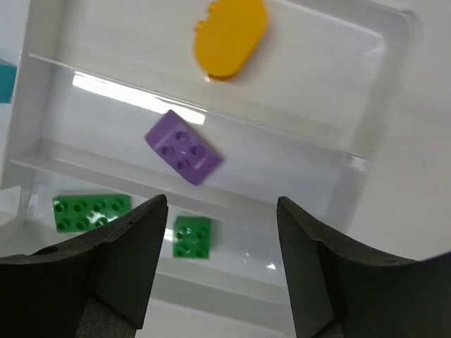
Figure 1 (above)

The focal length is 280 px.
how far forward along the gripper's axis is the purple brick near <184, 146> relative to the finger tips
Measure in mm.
69
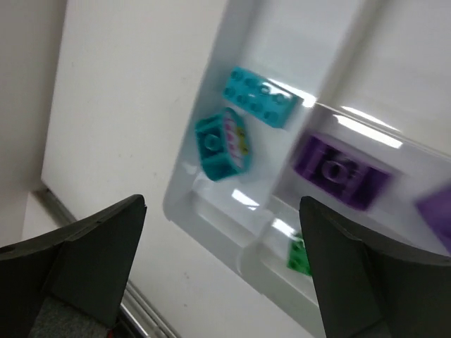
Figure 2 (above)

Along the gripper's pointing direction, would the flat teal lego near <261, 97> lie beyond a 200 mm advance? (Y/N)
N.
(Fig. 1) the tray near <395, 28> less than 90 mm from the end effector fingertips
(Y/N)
N.
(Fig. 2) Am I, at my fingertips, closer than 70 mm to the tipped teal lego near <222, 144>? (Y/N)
N.
